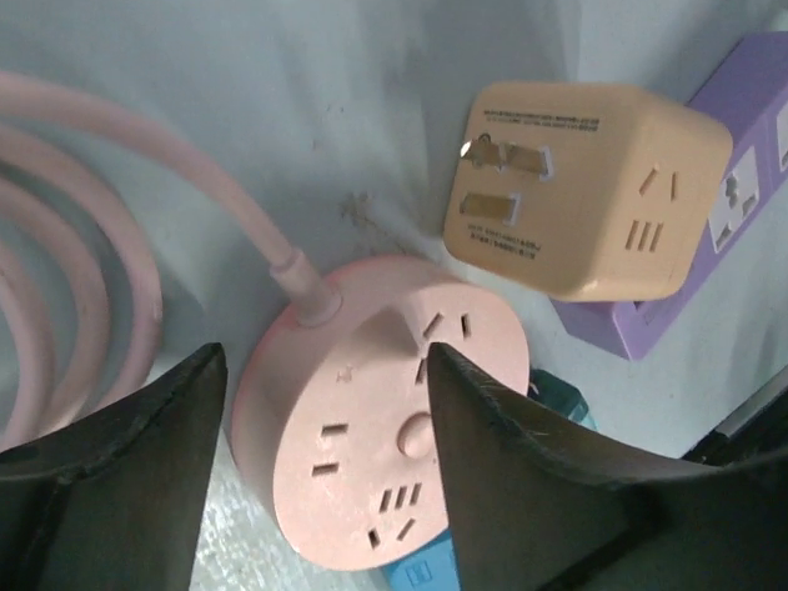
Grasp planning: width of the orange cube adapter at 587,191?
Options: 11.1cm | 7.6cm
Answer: 7.6cm
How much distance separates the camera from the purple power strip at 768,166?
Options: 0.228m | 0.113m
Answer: 0.228m
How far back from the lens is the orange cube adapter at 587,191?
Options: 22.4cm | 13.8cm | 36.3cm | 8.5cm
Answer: 13.8cm
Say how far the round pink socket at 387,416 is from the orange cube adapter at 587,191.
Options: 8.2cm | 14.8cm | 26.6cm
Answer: 8.2cm
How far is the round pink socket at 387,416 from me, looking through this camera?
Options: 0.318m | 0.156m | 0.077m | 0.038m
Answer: 0.156m
